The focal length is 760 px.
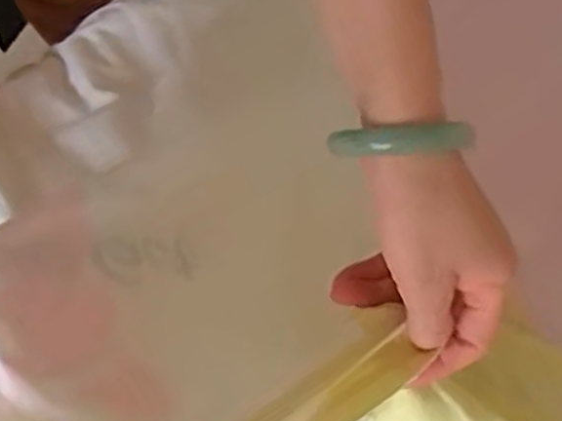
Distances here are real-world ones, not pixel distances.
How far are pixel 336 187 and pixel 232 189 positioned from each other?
0.070 m

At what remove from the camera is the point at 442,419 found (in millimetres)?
392

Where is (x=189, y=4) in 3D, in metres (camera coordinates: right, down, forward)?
(-0.078, -0.182, 0.706)

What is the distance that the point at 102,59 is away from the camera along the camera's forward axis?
0.682m

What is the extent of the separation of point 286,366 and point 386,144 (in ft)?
0.677

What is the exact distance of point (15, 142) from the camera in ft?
2.126

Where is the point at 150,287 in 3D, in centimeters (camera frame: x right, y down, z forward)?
(-8.2, 5.0, 50.2)

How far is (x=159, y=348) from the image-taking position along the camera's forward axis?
0.486 m

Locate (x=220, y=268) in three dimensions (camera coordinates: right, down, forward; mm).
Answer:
(-38, 39, 512)

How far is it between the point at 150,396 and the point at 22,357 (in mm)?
76

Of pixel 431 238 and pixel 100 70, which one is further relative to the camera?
pixel 100 70

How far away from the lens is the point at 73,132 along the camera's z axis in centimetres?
65.0

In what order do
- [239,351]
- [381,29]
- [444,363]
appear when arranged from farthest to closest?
[239,351] > [444,363] > [381,29]

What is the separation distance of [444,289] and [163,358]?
21.1 cm

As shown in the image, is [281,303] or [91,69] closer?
[281,303]

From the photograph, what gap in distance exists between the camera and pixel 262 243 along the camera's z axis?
0.516 meters

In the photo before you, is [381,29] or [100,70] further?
[100,70]

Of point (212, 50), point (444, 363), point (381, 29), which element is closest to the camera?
point (381, 29)

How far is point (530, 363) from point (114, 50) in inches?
17.42

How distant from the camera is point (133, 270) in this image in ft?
1.651

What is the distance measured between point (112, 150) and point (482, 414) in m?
0.370

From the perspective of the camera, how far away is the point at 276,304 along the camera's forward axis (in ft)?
1.651

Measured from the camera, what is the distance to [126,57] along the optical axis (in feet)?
2.281
